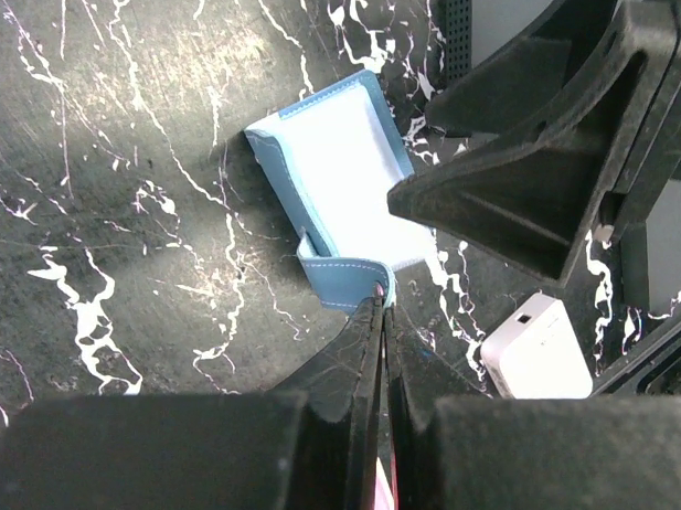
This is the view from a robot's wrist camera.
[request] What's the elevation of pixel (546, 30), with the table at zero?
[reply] about 3.6 in
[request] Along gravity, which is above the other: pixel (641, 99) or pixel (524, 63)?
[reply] pixel (641, 99)
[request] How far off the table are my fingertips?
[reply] about 5.0 in
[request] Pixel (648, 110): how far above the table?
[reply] about 6.6 in
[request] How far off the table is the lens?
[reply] about 9.9 in
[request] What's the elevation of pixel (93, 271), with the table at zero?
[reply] about 0.0 in
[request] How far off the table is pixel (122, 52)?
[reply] about 0.0 in
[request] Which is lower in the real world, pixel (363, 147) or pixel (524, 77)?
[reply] pixel (363, 147)
